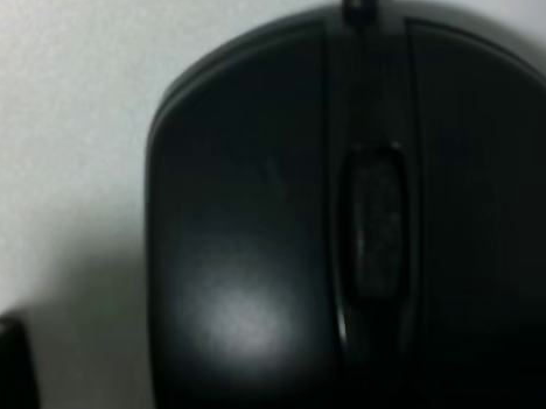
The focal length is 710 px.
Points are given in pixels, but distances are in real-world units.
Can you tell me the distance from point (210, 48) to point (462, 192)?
0.136 ft

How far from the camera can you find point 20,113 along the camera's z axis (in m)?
0.107

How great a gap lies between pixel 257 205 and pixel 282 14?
0.095 ft

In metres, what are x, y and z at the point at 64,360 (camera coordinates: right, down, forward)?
(-0.031, 0.024, 0.110)

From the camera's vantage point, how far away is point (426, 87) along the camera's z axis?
0.295 feet

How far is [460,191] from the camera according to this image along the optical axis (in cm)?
9.1

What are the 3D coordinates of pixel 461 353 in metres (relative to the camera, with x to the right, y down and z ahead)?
(0.025, 0.020, 0.093)

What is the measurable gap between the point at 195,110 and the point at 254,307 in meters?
0.027

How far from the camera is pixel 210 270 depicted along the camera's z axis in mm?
93

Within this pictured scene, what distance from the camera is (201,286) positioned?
93 mm

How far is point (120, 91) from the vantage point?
4.15 inches

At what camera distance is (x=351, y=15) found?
0.308ft

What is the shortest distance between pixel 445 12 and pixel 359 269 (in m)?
0.039

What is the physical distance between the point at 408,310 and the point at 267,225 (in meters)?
0.021

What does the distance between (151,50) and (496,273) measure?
5.7cm

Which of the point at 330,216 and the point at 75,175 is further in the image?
the point at 75,175

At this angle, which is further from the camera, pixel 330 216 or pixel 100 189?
pixel 100 189

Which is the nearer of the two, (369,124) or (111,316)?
(369,124)

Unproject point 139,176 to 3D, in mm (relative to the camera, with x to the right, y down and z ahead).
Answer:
(-21, -4, 111)

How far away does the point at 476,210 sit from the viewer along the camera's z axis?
91 millimetres

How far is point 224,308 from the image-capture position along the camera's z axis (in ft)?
0.304
